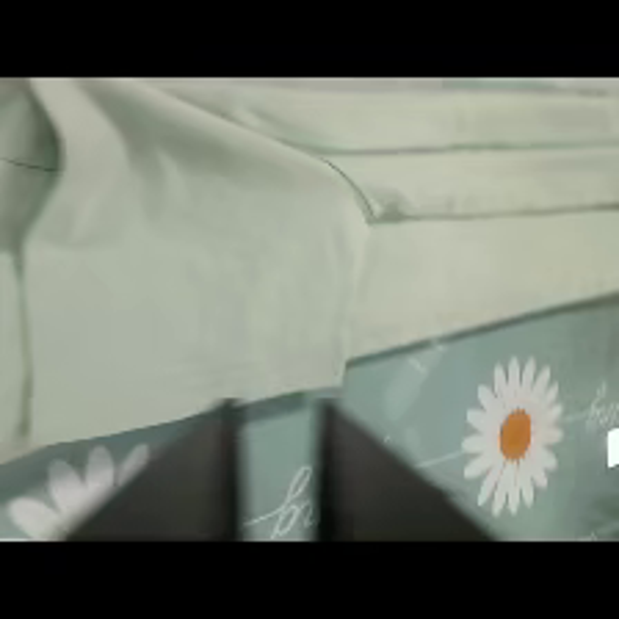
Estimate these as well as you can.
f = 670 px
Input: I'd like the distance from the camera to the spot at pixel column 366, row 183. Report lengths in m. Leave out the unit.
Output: 0.399
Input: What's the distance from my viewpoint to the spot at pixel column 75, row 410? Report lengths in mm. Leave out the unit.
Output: 306
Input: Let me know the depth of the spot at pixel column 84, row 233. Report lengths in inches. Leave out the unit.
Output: 12.0
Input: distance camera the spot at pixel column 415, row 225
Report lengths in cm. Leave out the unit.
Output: 42.5
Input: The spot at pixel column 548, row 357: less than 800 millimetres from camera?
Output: Yep.
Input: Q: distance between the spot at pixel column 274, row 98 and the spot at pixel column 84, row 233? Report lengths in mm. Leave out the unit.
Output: 131
